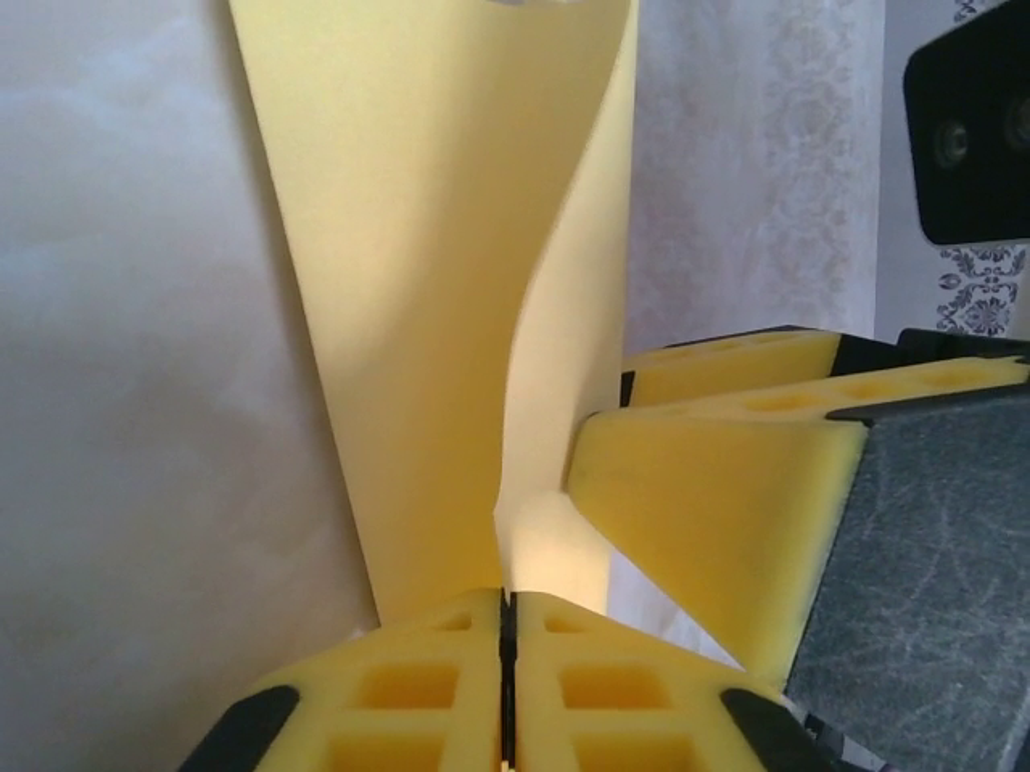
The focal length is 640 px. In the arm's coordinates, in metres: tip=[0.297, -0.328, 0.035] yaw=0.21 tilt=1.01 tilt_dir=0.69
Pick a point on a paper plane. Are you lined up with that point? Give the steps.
Paper plane: pixel (420, 322)
Going straight down, the gripper lands at: (414, 592)
Gap right in the image ≈ -0.009 m
Gap up in the image ≈ 0.044 m
Image right, in the arm's axes = (cos(yaw), sin(yaw)) = (cos(0.21), sin(0.21)) = (0.978, 0.208)
Image up, in the arm's axes = (-sin(yaw), cos(yaw)) = (-0.208, 0.978)
Move = gap right · image right + gap up · image up = -0.009 · (0.978, 0.208) + 0.044 · (-0.208, 0.978) = (-0.018, 0.041) m
New position = tip + move = (0.297, -0.328) + (-0.018, 0.041) = (0.279, -0.287) m
Length of the move = √((-0.018)² + 0.041²) = 0.045 m
Lined up (within 0.02 m)? 0.045 ≥ 0.02, so no
